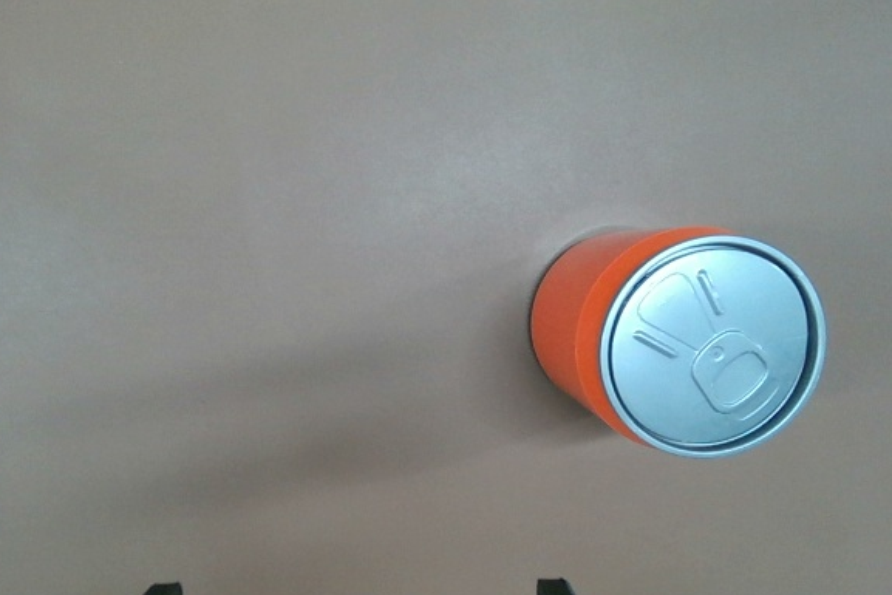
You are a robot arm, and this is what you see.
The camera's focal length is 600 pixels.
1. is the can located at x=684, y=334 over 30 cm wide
nope
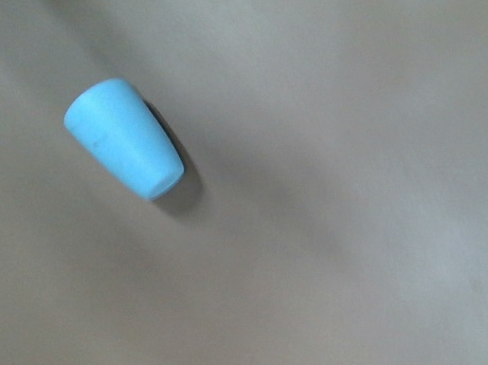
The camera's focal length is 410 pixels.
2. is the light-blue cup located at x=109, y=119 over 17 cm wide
nope
